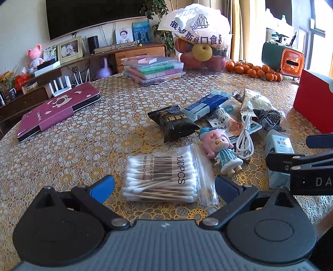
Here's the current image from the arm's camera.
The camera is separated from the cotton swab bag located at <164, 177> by 15.2 cm.
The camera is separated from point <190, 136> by 23.4 cm.
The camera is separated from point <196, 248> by 4.5 cm.
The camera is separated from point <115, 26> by 136.3 cm.
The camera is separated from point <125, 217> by 14.2 cm.
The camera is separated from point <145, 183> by 14.9 cm.
